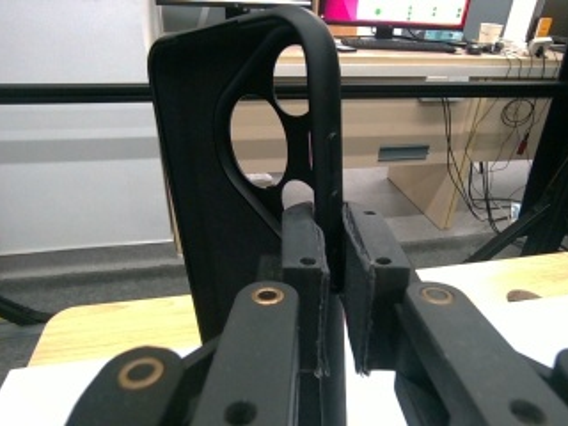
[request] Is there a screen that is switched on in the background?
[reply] Yes, a screen in the background is lit.
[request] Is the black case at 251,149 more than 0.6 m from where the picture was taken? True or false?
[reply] true
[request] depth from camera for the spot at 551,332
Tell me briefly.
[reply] Somewhere near 0.39 m.
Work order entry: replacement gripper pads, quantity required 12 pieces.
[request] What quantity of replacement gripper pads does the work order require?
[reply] 12 pieces
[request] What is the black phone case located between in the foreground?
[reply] The edge of the phone case is between the two jaws of the gripper.
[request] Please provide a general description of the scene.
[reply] A dark robotic gripper is positioned around the edge of a black phone case with rounded openings, above a light wooden surface partly covered in white. Behind it is a desk with a lit monitor, a keyboard and hanging cables, and a pale panel stands to the left.
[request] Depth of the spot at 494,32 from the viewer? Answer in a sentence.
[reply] The spot at 494,32 sits about 1.68 m away.
